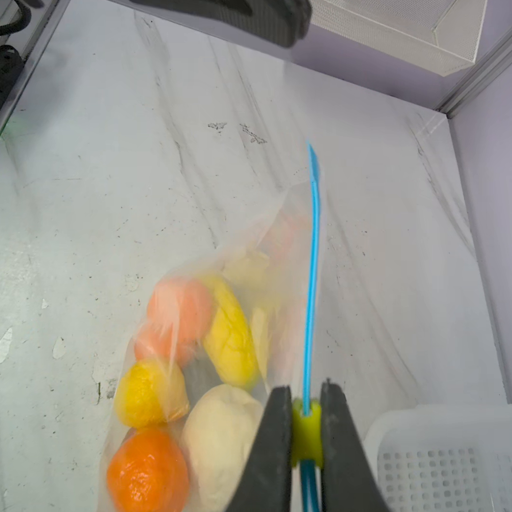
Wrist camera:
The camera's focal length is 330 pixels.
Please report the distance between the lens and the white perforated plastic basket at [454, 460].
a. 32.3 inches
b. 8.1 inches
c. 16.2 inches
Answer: c
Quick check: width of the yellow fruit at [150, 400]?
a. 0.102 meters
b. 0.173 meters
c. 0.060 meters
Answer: c
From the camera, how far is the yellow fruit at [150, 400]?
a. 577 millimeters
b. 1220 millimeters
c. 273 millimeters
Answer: c
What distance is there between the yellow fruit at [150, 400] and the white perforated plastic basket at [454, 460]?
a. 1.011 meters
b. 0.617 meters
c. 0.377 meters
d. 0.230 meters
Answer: c
